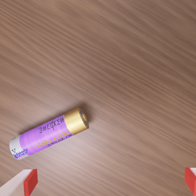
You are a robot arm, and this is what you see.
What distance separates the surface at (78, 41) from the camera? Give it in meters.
0.190

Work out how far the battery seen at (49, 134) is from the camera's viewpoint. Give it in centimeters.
18.1

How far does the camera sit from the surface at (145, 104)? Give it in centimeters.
19.3

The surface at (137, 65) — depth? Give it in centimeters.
18.9

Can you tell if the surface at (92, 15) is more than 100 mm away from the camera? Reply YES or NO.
YES

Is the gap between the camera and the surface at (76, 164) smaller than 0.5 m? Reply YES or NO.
YES

